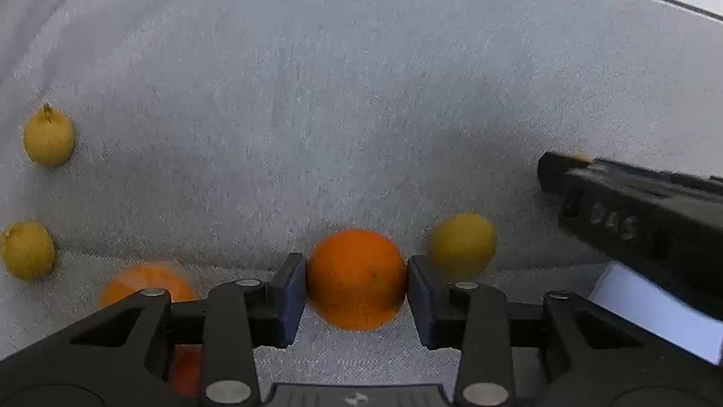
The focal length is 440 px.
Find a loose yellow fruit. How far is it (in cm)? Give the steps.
Pixel: (463, 244)
Opposite edges: (440, 222), (487, 269)
Size in pixels = sqrt((487 - 440)^2 + (269 - 222)^2) = 66 px
Actual size: about 2.9 cm
Distance from the camera = focal length * actual size / size in pixels = 440 * 2.9 / 66 = 19.3 cm
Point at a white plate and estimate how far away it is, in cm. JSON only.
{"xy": [660, 319], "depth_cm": 17.9}
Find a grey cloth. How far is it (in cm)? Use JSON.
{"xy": [313, 72], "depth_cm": 21.8}
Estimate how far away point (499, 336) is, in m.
0.079
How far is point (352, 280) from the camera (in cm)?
13.7
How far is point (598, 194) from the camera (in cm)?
11.1
